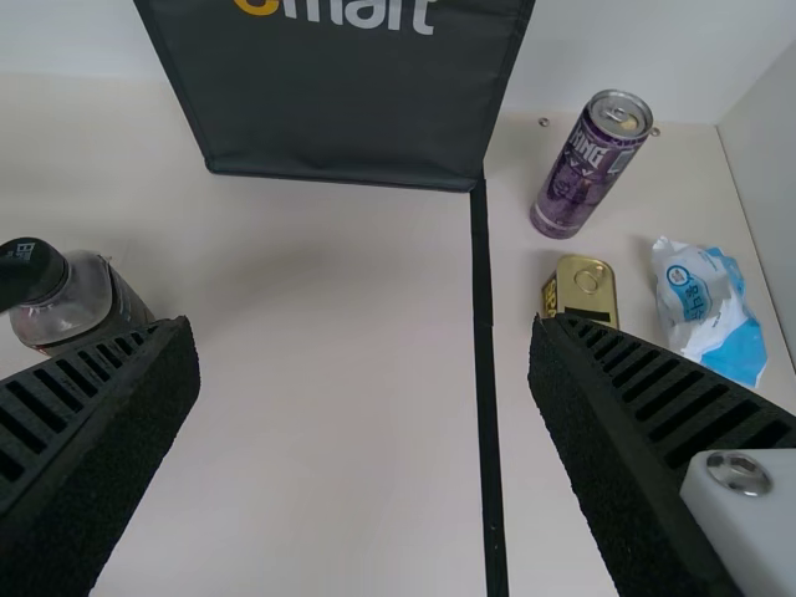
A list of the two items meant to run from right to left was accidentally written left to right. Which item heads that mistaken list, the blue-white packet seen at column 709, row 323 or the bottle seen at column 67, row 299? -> the bottle
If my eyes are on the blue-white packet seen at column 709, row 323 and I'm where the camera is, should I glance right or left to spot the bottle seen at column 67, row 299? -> left
